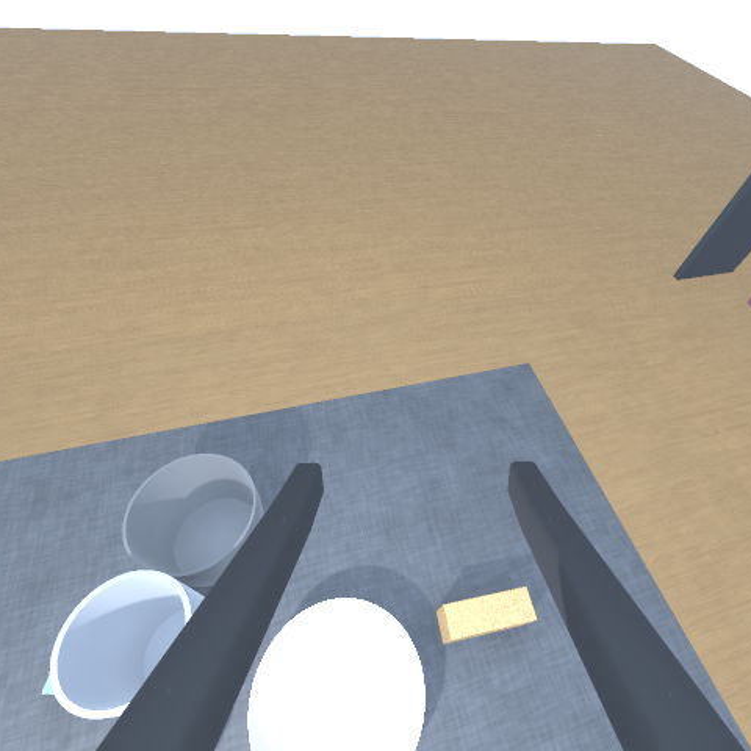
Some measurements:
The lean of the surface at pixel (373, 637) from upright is 45 deg.
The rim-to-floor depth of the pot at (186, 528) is 9.4 centimeters.
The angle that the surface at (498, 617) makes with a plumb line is 90 deg.
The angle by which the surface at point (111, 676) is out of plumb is 1 deg.
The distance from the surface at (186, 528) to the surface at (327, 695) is 23.0 centimeters.
